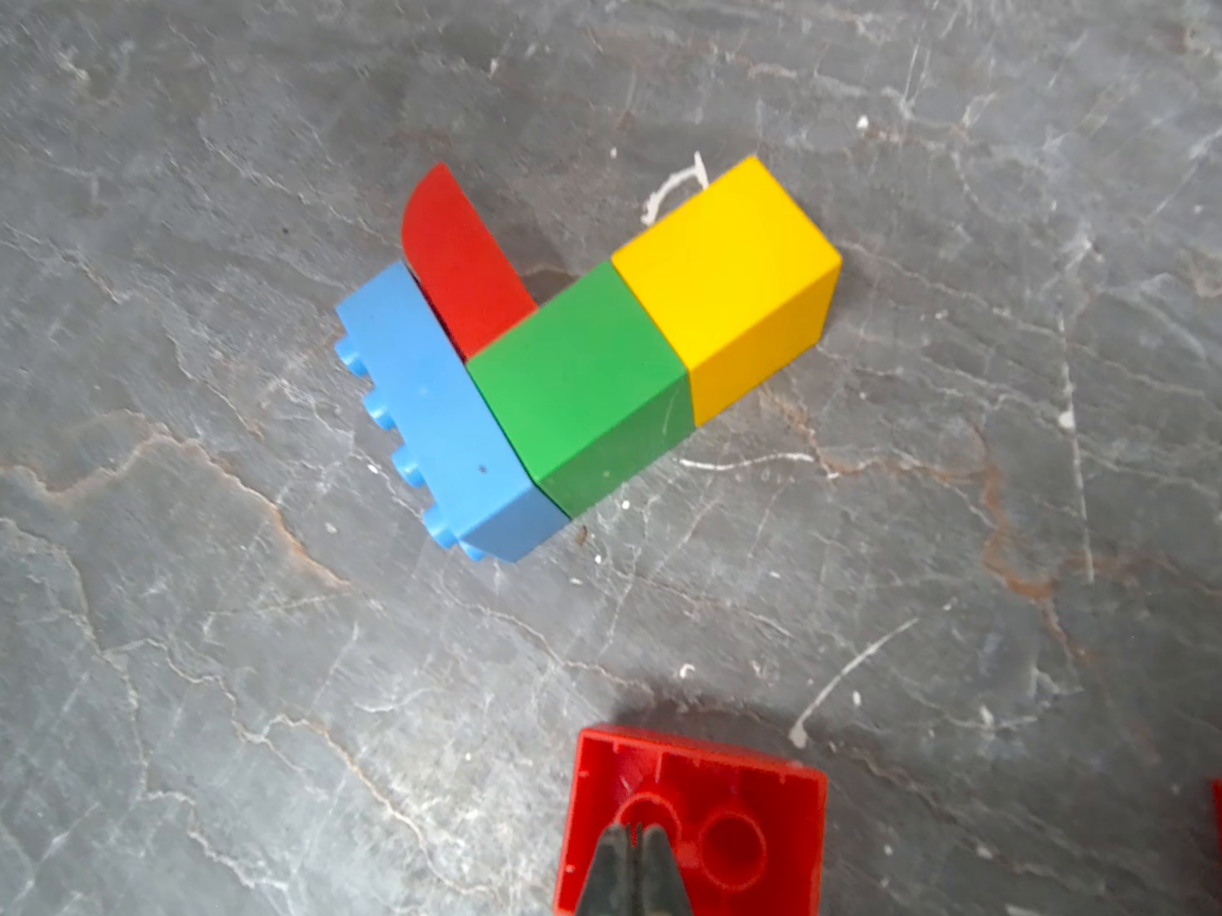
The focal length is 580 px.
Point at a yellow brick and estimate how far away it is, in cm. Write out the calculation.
Location: (733, 271)
Endpoints: (664, 335), (815, 226)
Apparent size = √((815 − 664)² + (335 − 226)²) = 186 px
True size ≈ 3.8 cm
Distance from the camera = focal length × true size ÷ apparent size = 580 × 3.8 ÷ 186 = 11.8 cm
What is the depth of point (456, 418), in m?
0.125
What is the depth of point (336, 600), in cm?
15.4
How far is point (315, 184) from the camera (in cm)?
18.5
